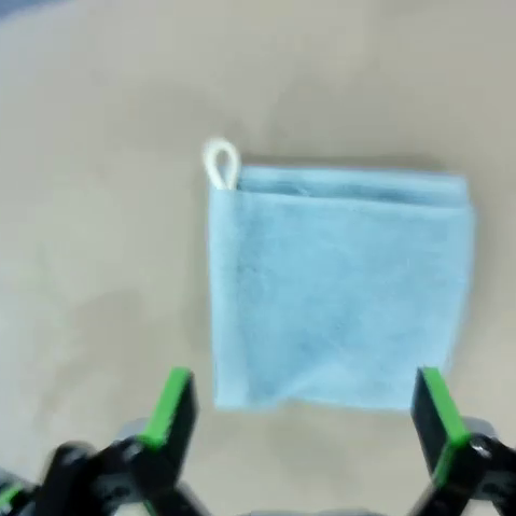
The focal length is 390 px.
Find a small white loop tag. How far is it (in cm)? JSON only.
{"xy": [215, 145], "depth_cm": 25.2}
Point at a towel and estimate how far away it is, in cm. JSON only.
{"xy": [340, 266], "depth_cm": 27.3}
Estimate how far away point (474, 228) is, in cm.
25.5
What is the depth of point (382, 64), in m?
0.223
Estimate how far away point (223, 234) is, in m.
0.273
